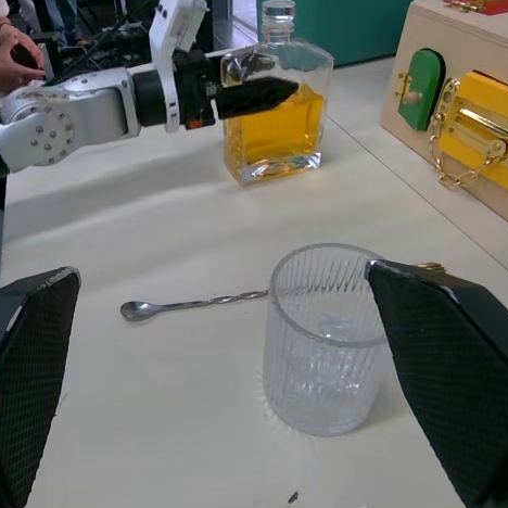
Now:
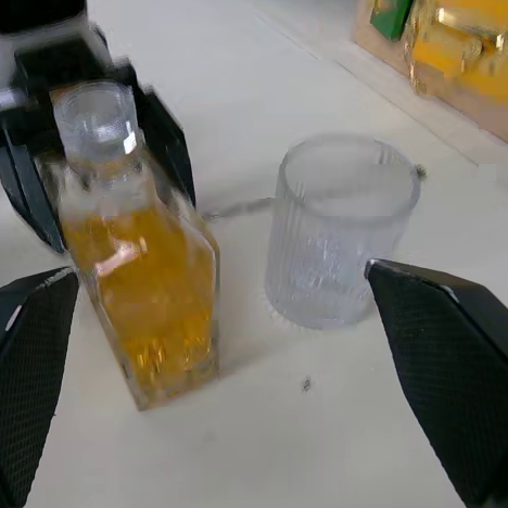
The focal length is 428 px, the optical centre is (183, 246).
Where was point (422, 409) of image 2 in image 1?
on the gripper
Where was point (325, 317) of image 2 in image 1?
[319, 424]
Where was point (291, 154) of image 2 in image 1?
[286, 260]
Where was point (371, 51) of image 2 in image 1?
[399, 138]
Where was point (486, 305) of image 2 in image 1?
on the gripper
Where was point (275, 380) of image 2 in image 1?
[261, 487]
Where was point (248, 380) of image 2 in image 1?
[233, 483]
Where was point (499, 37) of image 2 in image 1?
out of view
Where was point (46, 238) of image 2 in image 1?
hidden
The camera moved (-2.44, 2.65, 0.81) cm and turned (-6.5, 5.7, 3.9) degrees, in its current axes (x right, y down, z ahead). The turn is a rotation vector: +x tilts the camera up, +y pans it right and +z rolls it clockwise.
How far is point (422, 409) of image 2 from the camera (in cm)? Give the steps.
Match in image 1: it moves with the camera, so can't triangulate
Depth by eye ≈ 8.2 cm
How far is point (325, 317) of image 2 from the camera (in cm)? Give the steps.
Match in image 1: (319, 424)
Lens distortion: small
Without the rotation = (319, 424) rotated by (6.5, -5.7, -3.9) degrees = (279, 358)
Parallax in x = 279 − 325 = -46 px
Pixels from centre = 279 − 183 = 96 px
Depth = (focal length × move right − pixels from centre × move ahead) ÷ parallax = (428 × (-2.44) − 96 × 0.81) ÷ (-46) = (-1044.32 − 77.76) ÷ (-46) = -1122.08 ÷ (-46) = 24.4 cm
